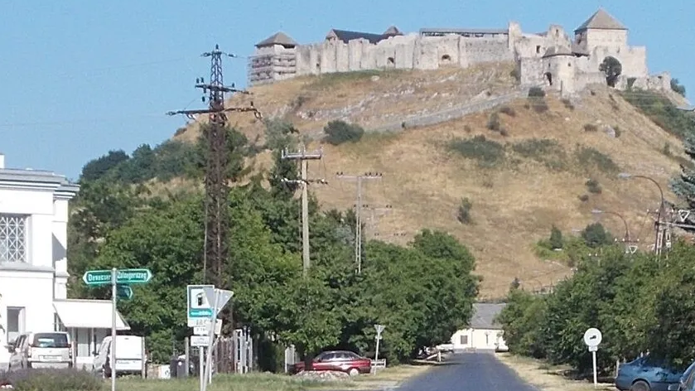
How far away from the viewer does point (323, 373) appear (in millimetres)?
77179

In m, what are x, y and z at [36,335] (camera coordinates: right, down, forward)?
(-13.38, 6.10, 73.24)

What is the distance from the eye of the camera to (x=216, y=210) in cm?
5375

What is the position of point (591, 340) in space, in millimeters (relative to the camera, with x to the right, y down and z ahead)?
(9619, 5702, 65202)

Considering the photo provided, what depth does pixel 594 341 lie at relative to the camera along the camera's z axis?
65370 mm

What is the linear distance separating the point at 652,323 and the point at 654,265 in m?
11.4

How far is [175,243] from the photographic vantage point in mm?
75510

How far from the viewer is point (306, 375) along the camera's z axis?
7318cm

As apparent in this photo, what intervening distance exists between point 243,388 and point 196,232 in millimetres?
24938

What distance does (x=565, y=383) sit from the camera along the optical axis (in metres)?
73.0

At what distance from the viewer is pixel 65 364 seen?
66.0m

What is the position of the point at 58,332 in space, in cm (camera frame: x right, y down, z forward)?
(-1308, 627, 7704)

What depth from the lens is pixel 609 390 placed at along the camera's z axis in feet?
210

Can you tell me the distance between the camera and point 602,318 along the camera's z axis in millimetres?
73108
